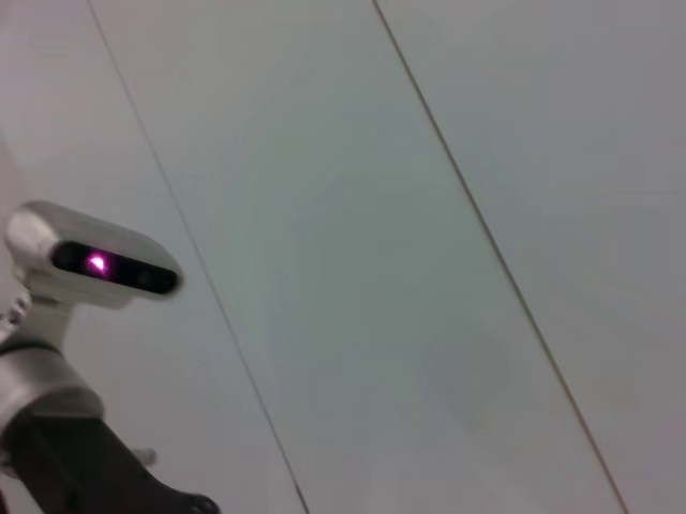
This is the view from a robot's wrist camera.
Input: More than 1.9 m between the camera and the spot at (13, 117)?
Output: No.
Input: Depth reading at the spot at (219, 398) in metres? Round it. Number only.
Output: 0.84
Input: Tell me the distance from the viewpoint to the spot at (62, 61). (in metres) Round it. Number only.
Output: 0.92
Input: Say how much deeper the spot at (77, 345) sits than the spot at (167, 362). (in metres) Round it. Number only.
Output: 0.19
